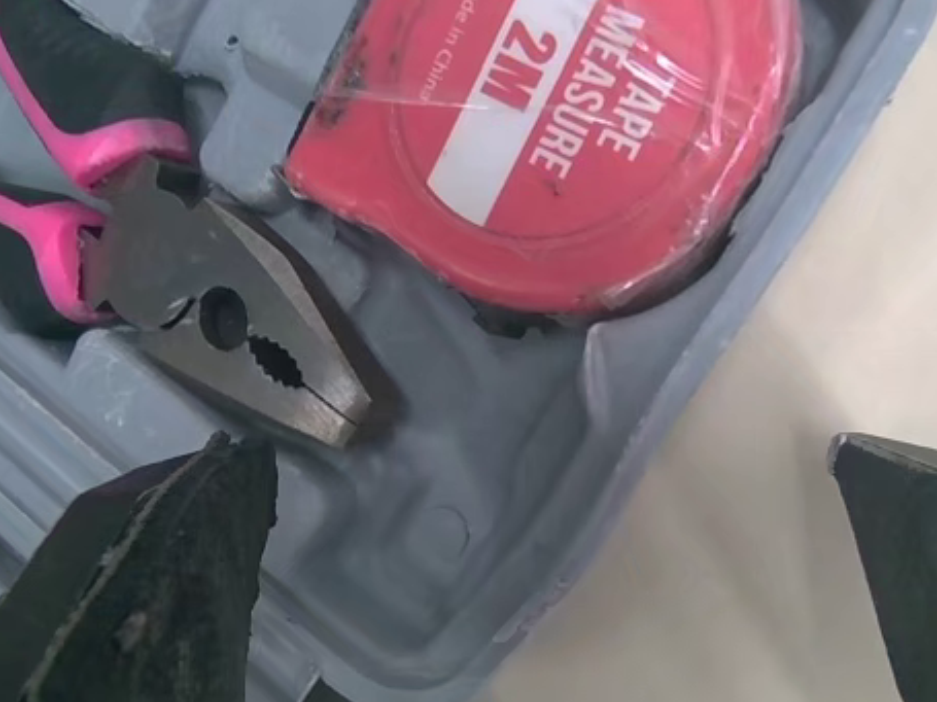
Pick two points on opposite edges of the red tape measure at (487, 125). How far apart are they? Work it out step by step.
Physical size ≈ 5.6 cm
Edges: (301, 125), (783, 125)
Apparent size = 783 - 301 = 482 px
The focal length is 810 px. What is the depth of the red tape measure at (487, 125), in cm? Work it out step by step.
Distance = focal length × physical size / apparent size = 810 × 5.6 / 482 = 9.4 cm
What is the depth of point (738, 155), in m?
0.08
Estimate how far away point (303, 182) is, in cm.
10.0
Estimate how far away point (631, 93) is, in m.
0.08
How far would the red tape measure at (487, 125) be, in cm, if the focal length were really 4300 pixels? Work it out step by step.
Distance = focal length × physical size / apparent size = 4300 × 5.6 / 482 = 50.0 cm
